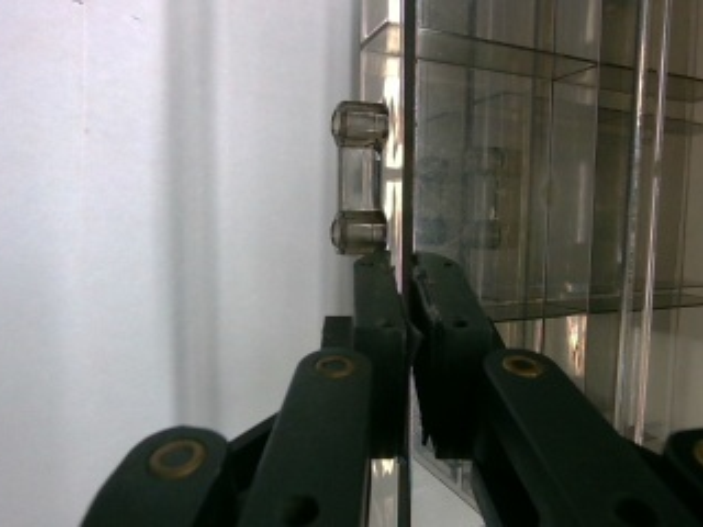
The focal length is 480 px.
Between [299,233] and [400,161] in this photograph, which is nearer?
[400,161]

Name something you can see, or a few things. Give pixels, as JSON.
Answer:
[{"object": "small clear latch", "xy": [359, 178]}]

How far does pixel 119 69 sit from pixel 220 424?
0.440ft

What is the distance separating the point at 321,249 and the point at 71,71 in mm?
106

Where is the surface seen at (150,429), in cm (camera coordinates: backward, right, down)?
(-17.7, -7.4, 6.1)

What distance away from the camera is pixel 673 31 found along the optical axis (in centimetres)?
20.0

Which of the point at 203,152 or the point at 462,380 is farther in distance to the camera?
the point at 203,152

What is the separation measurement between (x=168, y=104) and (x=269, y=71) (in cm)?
4.0

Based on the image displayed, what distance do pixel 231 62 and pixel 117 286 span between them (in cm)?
9.1

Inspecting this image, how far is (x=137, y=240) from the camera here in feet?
0.56

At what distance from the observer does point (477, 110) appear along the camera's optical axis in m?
0.18

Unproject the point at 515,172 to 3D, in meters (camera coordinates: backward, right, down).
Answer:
(-0.178, 0.062, -0.034)

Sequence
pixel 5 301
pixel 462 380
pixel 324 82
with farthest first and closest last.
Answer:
pixel 324 82
pixel 5 301
pixel 462 380

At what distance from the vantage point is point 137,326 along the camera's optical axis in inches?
6.79

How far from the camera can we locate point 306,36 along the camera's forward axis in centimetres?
18.7

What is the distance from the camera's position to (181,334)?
178 mm

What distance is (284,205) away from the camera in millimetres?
189

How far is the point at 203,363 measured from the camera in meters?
0.18
